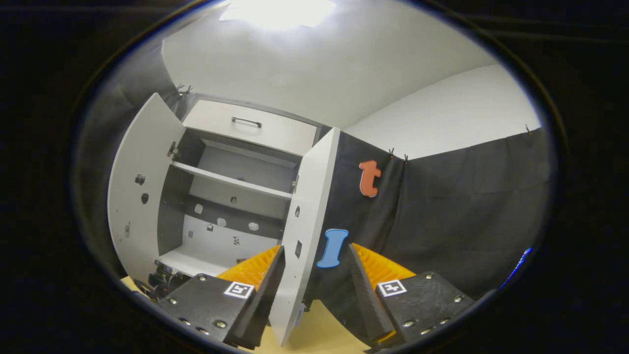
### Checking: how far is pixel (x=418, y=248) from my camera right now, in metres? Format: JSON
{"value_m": 0.691}

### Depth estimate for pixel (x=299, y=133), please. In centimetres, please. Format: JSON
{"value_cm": 55.0}

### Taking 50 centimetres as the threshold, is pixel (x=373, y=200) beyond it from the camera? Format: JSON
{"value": true}

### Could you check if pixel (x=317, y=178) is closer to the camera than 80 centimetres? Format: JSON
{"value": true}

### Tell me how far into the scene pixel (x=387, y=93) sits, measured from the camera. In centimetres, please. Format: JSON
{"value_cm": 175.9}

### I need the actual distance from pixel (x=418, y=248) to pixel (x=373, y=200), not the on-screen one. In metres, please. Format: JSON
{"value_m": 0.455}

